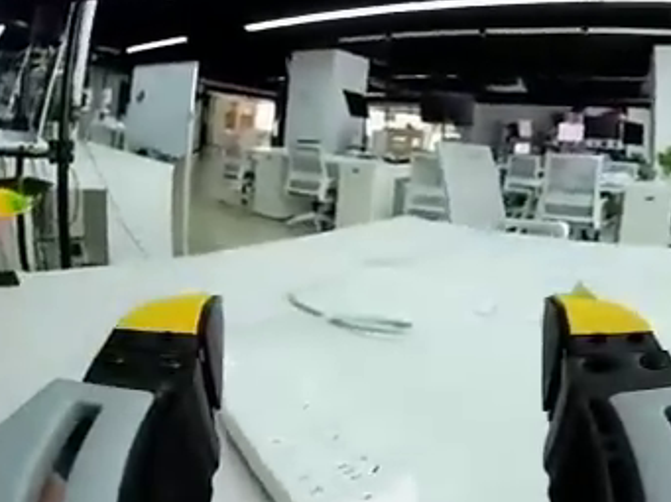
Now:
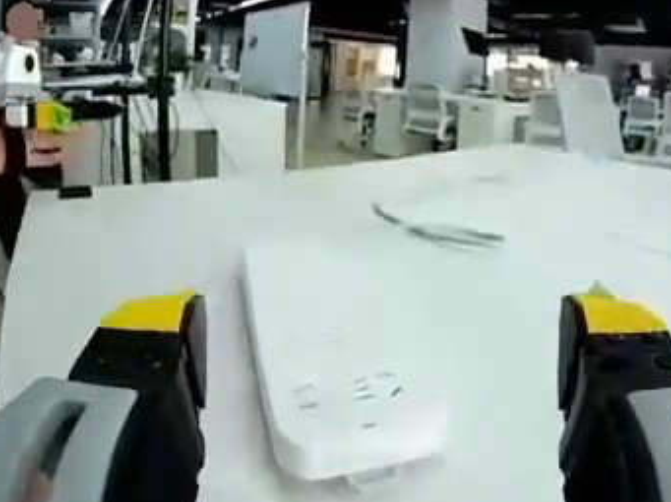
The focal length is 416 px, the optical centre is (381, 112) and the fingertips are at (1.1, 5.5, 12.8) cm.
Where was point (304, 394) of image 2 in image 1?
[307, 480]
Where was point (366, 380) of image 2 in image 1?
[349, 464]
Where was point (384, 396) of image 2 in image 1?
[368, 474]
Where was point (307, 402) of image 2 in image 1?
[312, 485]
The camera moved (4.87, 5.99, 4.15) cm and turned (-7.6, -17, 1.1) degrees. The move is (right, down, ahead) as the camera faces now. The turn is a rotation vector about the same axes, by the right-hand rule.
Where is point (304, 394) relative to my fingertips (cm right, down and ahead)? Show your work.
In image 1: (307, 480)
Lens distortion: too large to triangulate
Depth by eye ≈ 14.3 cm
Right of the camera ≈ -3.3 cm
Down from the camera ≈ 11.8 cm
From the fingertips = (right, down, depth) − fingertips = (-3.3, 11.8, 14.3) − (1.1, 5.5, 12.8) = (-4.4, 6.3, 1.5) cm
Between the fingers? no
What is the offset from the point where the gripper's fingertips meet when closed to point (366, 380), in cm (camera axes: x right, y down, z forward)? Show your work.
In image 1: (349, 464)
Lens distortion: too large to triangulate
Depth by eye ≈ 15.7 cm
Right of the camera ≈ -0.7 cm
Down from the camera ≈ 11.9 cm
From the fingertips = (right, down, depth) − fingertips = (-0.7, 11.9, 15.7) − (1.1, 5.5, 12.8) = (-1.8, 6.4, 2.9) cm
Between the fingers? no
